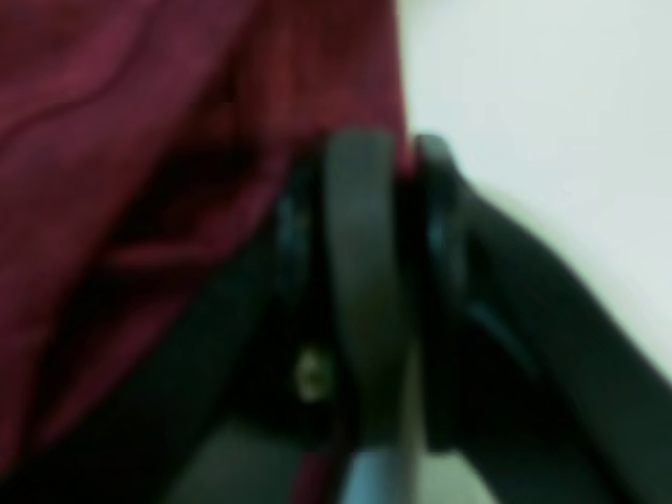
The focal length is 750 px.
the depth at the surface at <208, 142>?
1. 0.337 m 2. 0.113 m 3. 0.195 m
2

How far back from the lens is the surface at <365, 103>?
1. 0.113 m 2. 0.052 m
1

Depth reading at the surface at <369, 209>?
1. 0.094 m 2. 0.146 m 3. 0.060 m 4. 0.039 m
1

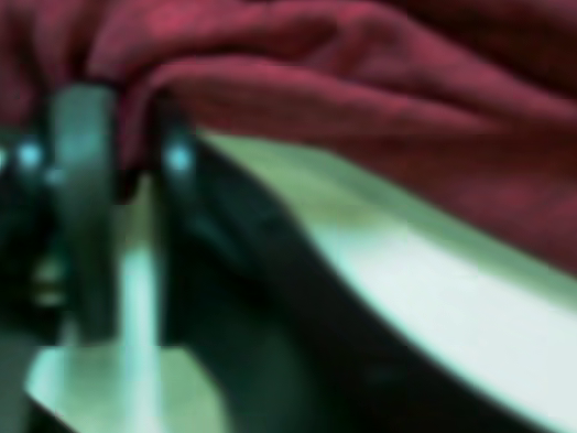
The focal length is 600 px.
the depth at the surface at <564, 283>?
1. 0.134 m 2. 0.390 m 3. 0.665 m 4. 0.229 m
1

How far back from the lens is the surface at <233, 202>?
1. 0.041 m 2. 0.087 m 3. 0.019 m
2

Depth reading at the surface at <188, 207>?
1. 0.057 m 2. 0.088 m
2

